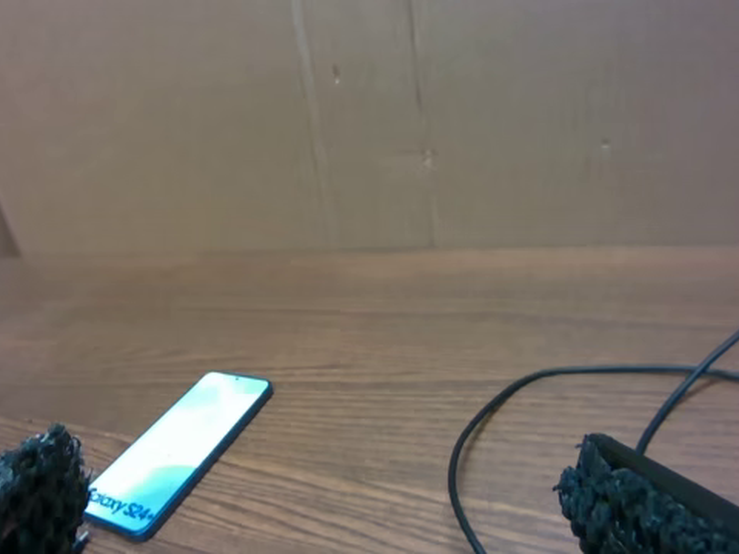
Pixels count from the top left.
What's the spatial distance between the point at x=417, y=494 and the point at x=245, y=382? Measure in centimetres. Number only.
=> 18.7
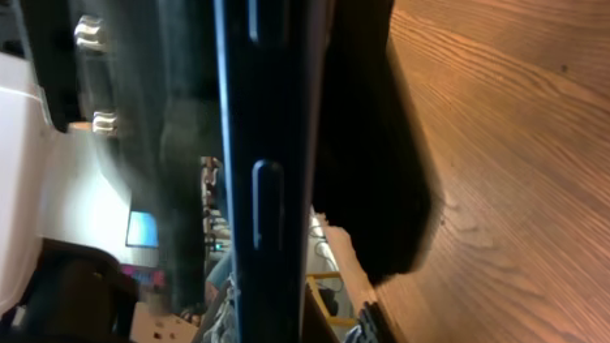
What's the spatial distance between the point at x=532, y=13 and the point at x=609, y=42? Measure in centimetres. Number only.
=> 9.3
